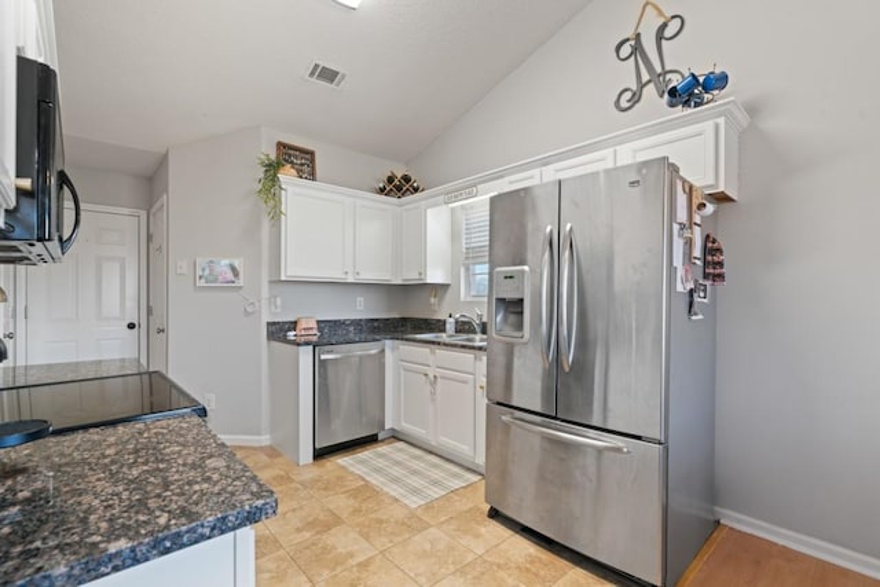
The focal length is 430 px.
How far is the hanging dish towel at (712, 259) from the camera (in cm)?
220.1
